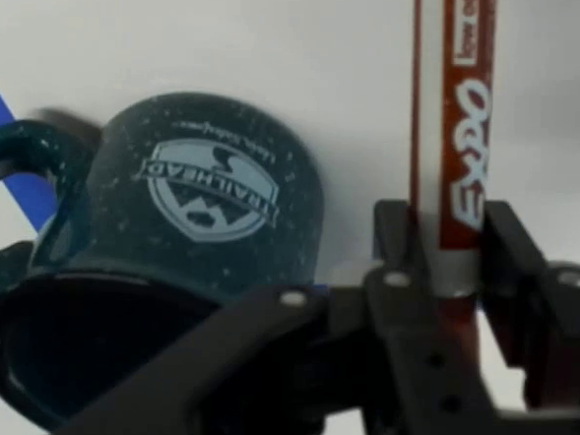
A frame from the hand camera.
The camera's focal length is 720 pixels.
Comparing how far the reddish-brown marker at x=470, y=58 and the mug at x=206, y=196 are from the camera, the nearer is the reddish-brown marker.
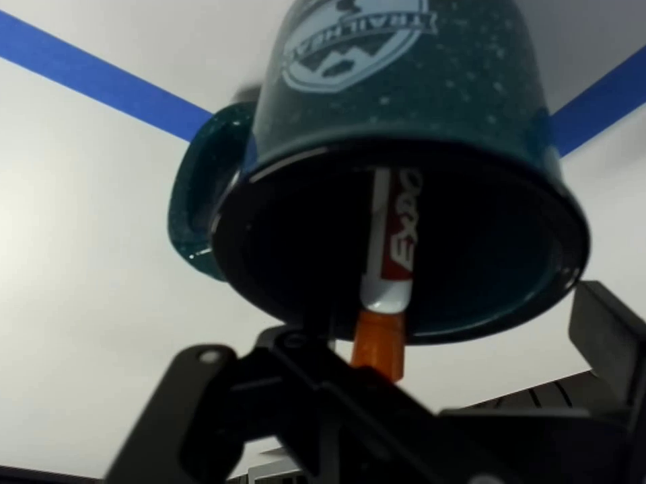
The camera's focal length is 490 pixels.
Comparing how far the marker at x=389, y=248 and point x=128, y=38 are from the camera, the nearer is the marker at x=389, y=248.
